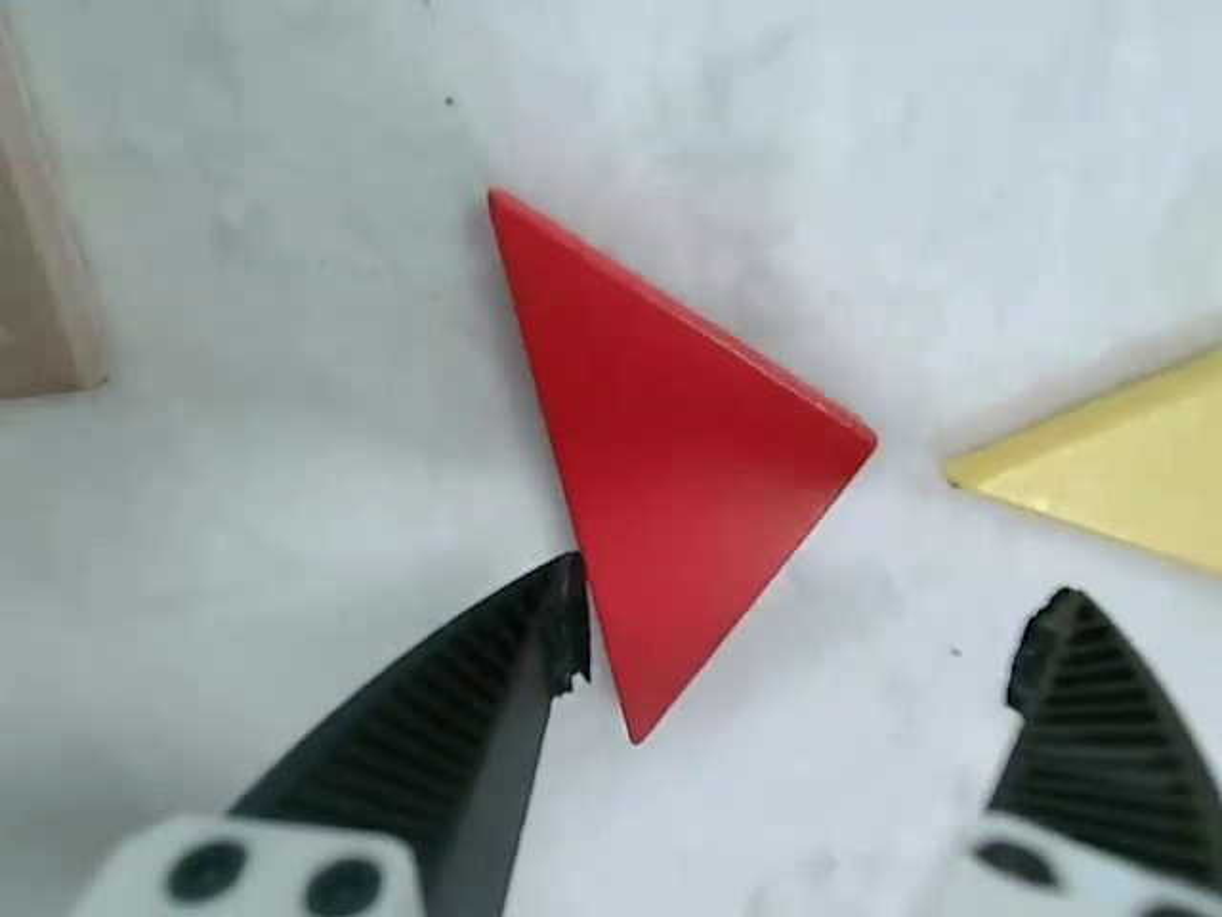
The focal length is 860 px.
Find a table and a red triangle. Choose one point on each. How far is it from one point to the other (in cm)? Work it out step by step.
Table: at (287, 478), depth ≈ 14.4 cm
Red triangle: at (669, 459), depth ≈ 13.3 cm
Difference in the image plane ≈ 6.2 cm
Depth difference = 14.4 − 13.3 = 1.1 cm
Straight-line distance = √(difference in the image plane² + depth difference²) = √(6.2² + 1.1²) = 6.3 cm
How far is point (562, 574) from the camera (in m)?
0.123
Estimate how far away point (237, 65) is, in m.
0.121
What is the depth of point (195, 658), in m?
0.158
